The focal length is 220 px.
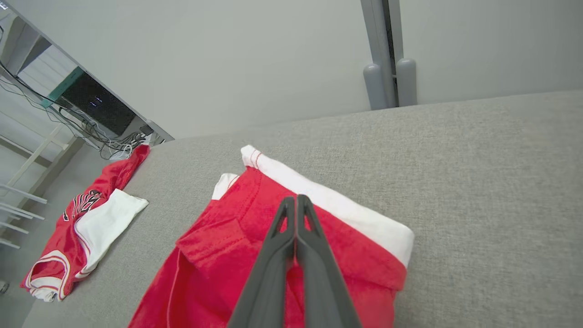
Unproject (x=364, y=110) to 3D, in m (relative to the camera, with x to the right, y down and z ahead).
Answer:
(0.209, -0.150, 0.634)

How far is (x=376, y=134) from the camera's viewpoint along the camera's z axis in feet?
0.828

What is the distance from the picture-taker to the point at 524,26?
1.213 feet

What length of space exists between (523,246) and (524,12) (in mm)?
455

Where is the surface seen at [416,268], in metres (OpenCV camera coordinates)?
(0.084, 0.071, 0.149)

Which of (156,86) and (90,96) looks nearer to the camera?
(156,86)

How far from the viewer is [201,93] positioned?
2.556 ft

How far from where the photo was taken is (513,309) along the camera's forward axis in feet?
0.381

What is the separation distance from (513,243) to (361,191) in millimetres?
106

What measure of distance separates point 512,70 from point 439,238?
503mm

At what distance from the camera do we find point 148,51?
0.683 m

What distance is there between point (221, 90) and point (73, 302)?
62.5cm

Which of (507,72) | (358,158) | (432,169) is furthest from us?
(507,72)

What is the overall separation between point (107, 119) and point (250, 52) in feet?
4.650

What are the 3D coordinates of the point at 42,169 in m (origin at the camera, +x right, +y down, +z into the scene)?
(-2.122, 0.057, 1.825)

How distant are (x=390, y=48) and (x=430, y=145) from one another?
0.375m

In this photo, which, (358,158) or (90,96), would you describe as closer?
(358,158)

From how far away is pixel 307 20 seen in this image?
48.3cm

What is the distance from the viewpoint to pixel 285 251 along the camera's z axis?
0.234ft

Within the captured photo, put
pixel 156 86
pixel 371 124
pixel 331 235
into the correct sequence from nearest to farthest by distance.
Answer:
pixel 331 235 < pixel 371 124 < pixel 156 86

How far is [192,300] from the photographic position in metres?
0.130

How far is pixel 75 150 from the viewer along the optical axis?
75.07 inches

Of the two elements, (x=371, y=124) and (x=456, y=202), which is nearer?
(x=456, y=202)
